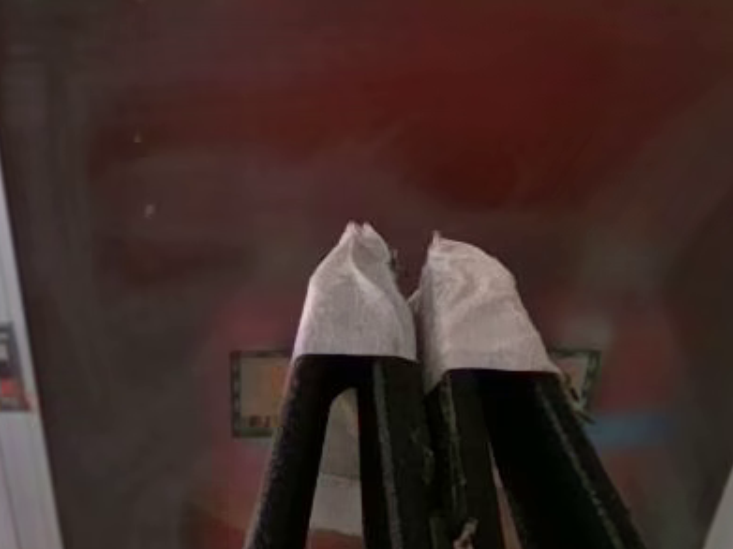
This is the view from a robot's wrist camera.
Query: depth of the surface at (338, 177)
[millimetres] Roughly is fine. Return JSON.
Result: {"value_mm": 797}
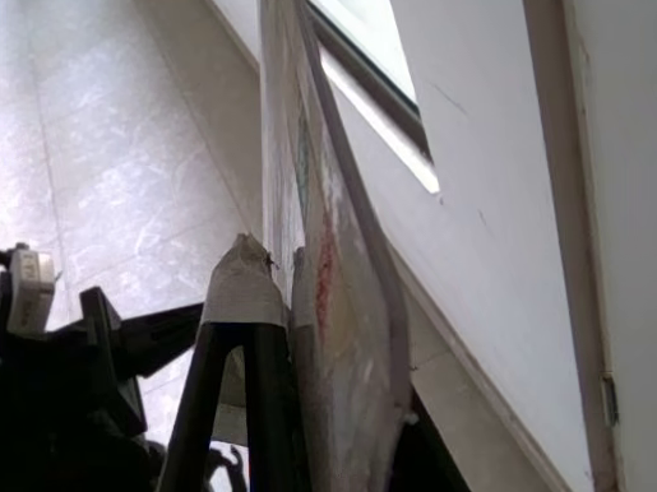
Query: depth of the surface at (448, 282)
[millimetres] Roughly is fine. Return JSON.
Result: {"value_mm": 1521}
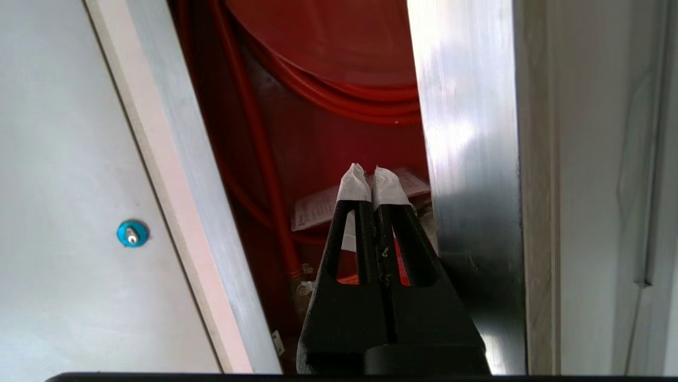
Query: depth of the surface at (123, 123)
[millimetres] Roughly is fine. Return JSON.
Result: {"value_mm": 550}
